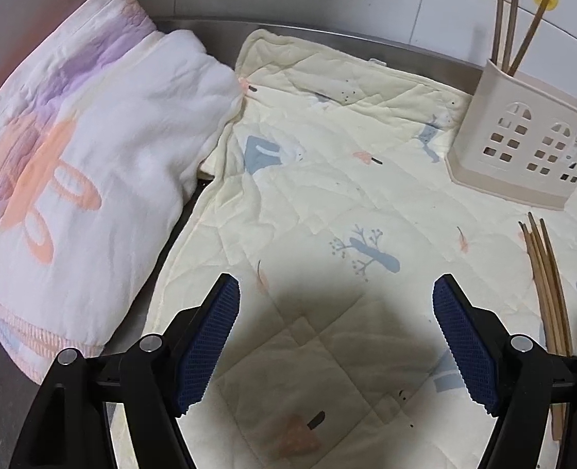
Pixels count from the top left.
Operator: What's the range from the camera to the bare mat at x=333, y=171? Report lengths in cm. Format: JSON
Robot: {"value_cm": 31.5}
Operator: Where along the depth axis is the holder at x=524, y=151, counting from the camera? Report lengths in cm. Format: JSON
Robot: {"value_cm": 27.1}
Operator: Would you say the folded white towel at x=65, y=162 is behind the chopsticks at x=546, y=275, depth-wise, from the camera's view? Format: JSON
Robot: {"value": false}
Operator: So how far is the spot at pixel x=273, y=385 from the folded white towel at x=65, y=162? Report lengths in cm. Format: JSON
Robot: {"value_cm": 21.0}
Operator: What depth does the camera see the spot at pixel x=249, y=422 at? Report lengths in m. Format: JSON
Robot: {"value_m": 0.163}
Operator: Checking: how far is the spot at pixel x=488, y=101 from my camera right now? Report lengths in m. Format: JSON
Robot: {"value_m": 0.255}
